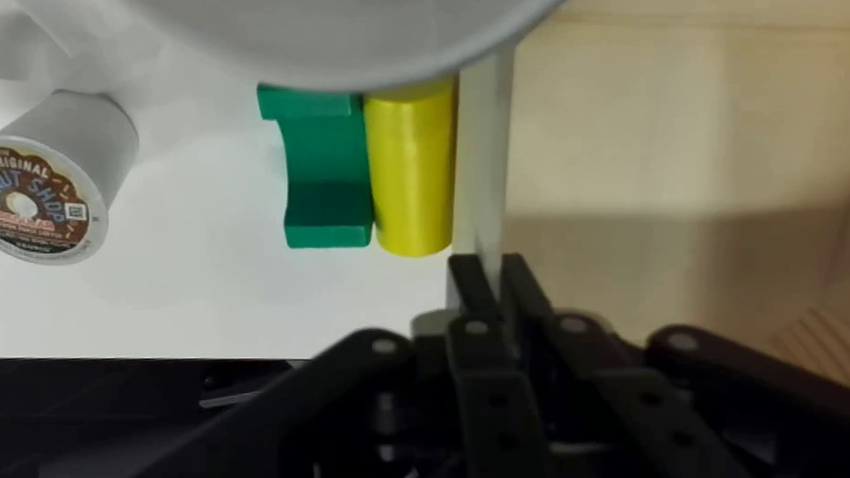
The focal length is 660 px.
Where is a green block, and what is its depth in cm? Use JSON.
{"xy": [318, 117], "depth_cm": 20.9}
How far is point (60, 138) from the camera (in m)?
0.204
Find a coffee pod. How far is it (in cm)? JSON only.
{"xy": [37, 174], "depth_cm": 19.7}
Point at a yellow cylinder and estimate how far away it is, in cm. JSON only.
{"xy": [411, 113], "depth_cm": 19.6}
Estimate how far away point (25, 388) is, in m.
1.457
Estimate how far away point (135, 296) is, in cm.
29.0
